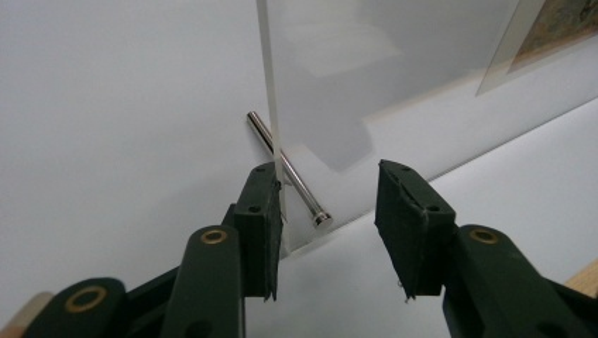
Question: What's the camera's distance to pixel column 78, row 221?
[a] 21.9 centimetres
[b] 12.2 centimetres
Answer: [b]

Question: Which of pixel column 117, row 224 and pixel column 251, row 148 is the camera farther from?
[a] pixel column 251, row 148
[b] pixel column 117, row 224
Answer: [a]

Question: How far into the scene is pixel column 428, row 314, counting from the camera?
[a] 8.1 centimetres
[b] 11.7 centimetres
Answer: [b]

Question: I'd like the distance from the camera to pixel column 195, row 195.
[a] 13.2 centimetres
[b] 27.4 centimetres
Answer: [a]

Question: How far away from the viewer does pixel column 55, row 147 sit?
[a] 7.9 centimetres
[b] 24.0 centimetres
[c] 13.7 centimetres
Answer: [c]

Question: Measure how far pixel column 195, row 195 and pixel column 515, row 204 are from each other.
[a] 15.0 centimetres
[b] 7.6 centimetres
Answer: [a]

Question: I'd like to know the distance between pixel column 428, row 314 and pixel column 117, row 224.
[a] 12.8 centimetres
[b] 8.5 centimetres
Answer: [a]

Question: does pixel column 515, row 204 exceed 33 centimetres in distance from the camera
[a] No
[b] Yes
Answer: [a]

